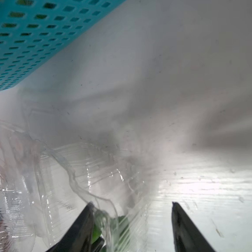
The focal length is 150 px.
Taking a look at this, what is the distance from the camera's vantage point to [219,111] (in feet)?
0.33

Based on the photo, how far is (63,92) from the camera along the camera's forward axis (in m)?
0.19

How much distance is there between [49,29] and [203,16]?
113 mm

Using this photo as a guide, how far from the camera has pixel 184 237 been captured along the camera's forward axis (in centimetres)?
7.2

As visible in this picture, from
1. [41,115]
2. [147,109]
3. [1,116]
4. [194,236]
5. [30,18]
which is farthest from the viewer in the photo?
[1,116]

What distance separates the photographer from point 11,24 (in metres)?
0.10

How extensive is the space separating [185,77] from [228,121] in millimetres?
42

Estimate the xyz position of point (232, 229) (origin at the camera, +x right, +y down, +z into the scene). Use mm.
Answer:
(88, 79, 116)

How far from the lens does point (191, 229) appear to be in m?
0.07

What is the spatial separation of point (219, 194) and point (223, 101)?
7.0 centimetres

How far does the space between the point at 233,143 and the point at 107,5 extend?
0.444ft

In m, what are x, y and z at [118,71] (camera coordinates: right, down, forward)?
(-0.007, -0.047, 0.137)

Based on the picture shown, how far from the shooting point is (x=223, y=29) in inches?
3.53

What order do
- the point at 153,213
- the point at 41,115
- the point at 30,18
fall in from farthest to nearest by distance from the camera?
the point at 41,115 → the point at 153,213 → the point at 30,18

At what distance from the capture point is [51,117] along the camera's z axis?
215 mm

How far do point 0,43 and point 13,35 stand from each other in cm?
1.3

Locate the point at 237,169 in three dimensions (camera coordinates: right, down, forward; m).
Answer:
(0.082, 0.030, 0.104)

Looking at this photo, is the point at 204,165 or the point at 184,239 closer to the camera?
the point at 184,239

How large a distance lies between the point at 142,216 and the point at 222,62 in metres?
0.16

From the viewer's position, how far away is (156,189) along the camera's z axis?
0.484ft

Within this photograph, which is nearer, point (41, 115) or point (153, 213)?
point (153, 213)

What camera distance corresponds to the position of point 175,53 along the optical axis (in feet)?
0.35
